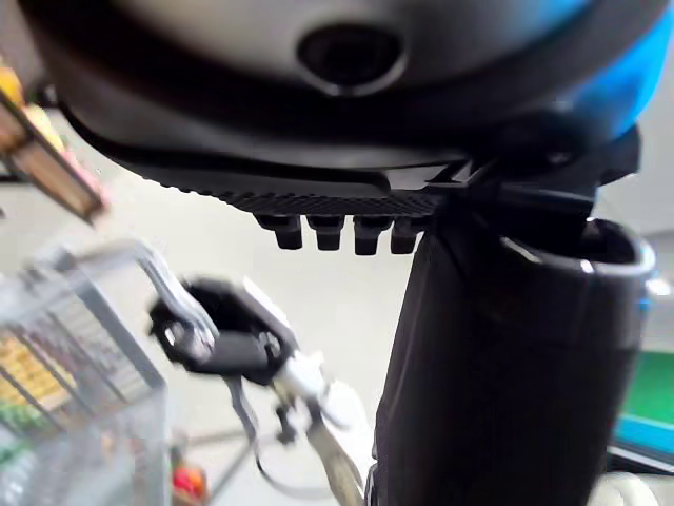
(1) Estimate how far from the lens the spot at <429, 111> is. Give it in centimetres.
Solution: 4.4 cm
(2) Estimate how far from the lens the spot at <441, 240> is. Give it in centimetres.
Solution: 6.3 cm
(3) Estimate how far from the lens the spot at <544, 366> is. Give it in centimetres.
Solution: 5.0 cm
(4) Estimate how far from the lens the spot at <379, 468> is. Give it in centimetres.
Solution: 9.2 cm
